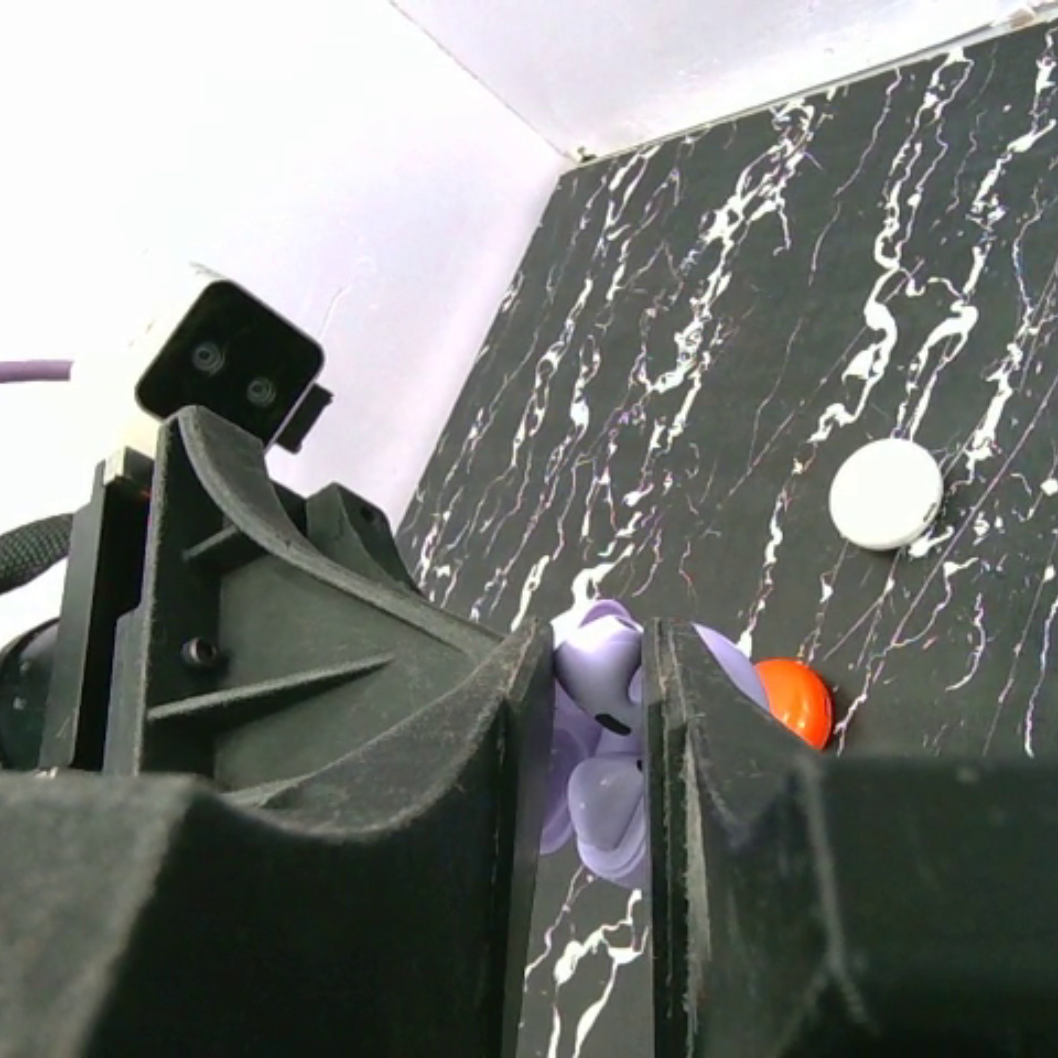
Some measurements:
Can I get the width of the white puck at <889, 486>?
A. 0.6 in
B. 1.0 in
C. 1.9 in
C

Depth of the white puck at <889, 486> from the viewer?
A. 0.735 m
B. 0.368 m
B

